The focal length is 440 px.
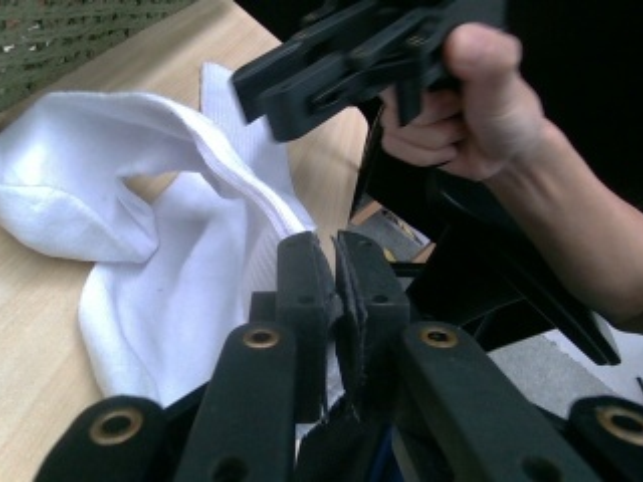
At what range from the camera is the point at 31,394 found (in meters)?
0.141

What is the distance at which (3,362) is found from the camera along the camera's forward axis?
0.140 metres

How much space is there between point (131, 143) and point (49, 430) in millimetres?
106

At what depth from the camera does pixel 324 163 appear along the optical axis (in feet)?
1.179

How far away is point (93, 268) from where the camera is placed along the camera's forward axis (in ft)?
0.590

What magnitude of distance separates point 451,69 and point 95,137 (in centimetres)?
15.5

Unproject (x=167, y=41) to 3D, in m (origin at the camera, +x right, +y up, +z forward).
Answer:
(-0.112, 0.145, 0.307)

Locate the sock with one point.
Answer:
(77, 189)

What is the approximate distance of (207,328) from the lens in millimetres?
194

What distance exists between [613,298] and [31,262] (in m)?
0.406

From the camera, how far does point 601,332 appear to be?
0.410 meters

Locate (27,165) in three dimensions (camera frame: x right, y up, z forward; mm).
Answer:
(-109, 28, 152)

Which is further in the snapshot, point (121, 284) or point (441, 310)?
point (441, 310)

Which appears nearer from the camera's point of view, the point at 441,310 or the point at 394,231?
the point at 441,310

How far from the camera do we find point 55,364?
151 mm

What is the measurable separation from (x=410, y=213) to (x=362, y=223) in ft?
0.584

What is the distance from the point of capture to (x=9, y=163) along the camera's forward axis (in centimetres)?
15.1

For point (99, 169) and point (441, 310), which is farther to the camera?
point (441, 310)
